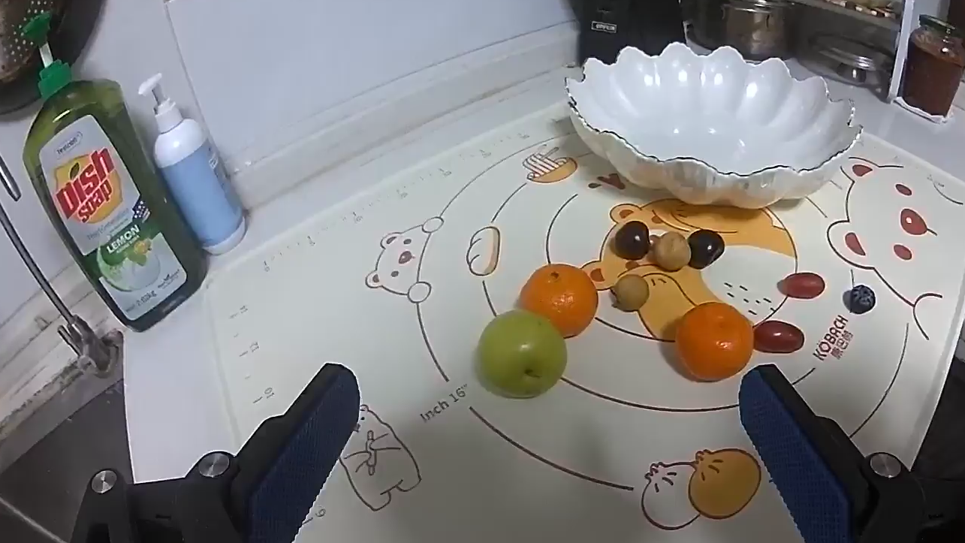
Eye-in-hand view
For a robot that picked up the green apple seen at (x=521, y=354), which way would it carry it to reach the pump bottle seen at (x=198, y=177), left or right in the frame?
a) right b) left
b) left
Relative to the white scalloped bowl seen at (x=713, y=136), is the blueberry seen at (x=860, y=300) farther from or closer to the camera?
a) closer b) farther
a) closer
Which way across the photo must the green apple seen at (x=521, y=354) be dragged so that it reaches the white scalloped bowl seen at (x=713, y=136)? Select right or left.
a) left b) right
b) right
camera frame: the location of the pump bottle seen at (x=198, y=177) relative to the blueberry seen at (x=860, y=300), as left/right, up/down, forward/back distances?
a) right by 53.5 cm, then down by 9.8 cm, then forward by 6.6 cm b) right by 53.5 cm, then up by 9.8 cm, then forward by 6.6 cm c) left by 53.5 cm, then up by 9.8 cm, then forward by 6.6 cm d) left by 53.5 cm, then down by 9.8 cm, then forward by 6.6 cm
c) left by 53.5 cm, then up by 9.8 cm, then forward by 6.6 cm
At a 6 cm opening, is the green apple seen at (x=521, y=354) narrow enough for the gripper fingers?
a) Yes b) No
a) Yes
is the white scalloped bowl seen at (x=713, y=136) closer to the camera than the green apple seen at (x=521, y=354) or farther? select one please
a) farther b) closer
a) farther
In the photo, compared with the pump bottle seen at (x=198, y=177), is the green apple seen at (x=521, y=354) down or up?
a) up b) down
b) down
